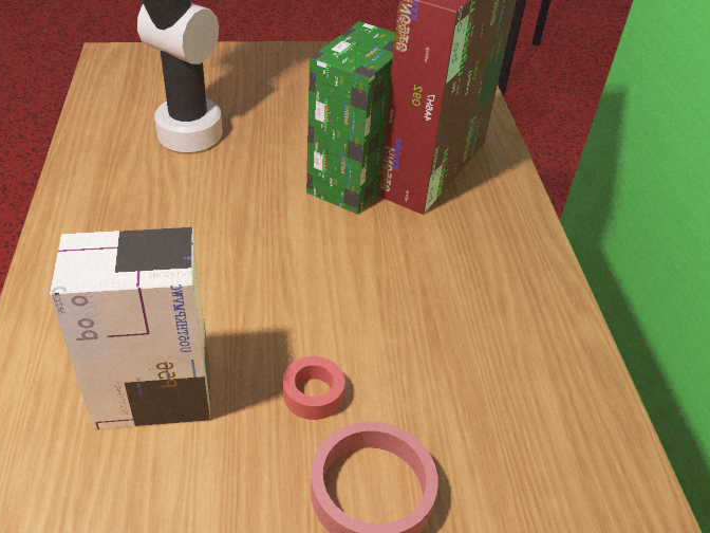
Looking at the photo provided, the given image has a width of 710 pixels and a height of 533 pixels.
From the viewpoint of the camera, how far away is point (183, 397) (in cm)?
57.1

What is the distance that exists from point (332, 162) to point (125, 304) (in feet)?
1.10

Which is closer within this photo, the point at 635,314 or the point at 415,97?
the point at 415,97

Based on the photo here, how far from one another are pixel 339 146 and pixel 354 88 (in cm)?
7.2

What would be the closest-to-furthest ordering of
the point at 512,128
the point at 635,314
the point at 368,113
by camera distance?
the point at 368,113 → the point at 512,128 → the point at 635,314

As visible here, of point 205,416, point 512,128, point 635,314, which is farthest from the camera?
point 635,314

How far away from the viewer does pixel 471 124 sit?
2.701 feet

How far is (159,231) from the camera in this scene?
1.719ft

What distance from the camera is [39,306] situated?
0.67 m

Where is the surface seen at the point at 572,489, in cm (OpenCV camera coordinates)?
(16.6, 17.0, 57.8)

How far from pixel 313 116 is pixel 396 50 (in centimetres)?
10.8

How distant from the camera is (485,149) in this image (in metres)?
0.90

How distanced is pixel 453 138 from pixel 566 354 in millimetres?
256

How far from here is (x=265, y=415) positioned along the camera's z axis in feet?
1.99

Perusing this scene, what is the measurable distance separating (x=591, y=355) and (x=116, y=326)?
0.41 m

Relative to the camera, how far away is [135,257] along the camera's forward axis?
50.3cm

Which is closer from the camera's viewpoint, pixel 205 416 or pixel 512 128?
pixel 205 416

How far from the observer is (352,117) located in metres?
0.72

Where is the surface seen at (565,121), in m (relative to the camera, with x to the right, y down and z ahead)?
(0.624, -0.431, 2.241)

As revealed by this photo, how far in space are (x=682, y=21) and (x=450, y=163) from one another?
1.327 feet

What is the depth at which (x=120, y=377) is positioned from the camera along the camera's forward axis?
1.783 feet

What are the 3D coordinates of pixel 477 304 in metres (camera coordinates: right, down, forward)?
(0.116, 0.036, 0.713)
